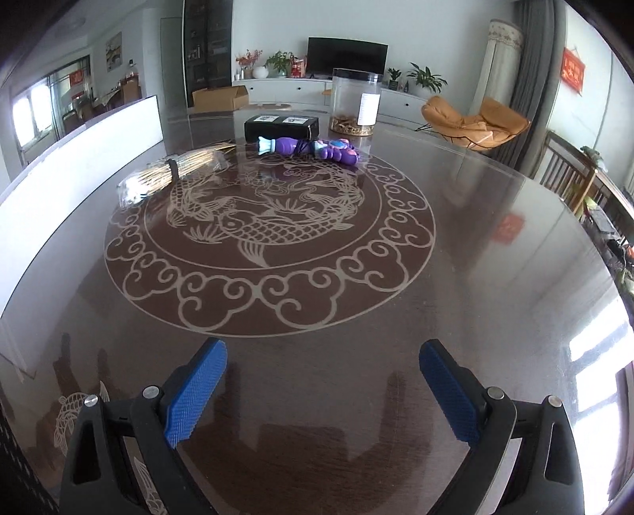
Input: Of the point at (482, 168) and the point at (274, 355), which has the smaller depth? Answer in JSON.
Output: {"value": "point at (274, 355)"}
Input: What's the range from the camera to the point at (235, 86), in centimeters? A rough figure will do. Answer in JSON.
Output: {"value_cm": 206}
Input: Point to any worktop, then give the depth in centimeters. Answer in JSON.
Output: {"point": [495, 277], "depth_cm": 18}
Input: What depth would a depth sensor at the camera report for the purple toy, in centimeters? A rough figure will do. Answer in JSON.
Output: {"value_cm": 27}
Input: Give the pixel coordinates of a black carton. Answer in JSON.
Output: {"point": [282, 126]}
